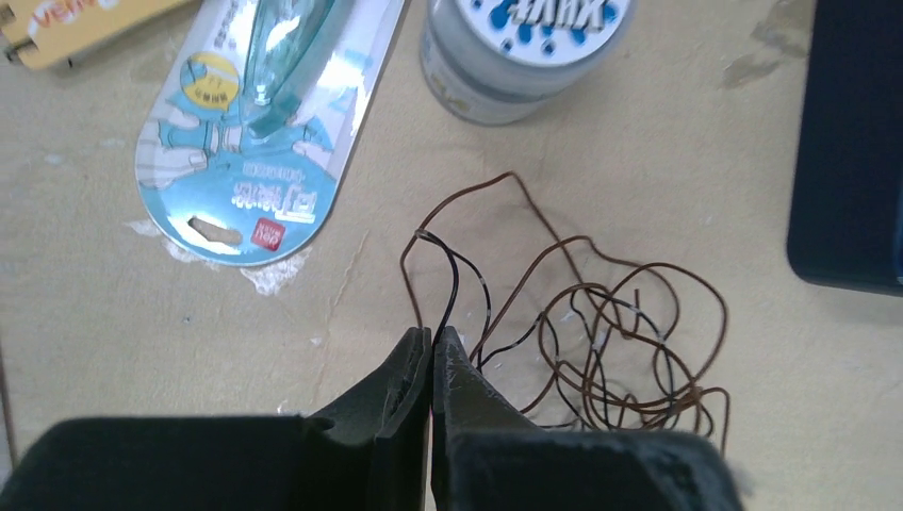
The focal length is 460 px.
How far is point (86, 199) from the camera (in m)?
0.186
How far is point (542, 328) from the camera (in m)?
0.220
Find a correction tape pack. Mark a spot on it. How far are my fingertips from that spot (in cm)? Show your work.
Where the fingertips would meet: pixel (434, 337), depth ≈ 14.8 cm
Correction tape pack: pixel (249, 132), depth ≈ 19.0 cm
Ahead = object depth - fingertip depth = 19.0 - 14.8 = 4.2 cm
Right of the fingertips ≈ -7.9 cm
Down from the fingertips ≈ -7.8 cm
Distance = √(ahead² + right² + down²) = √(4.2² + (-7.9)² + (-7.8)²) = 11.9 cm
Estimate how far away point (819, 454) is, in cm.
25.1
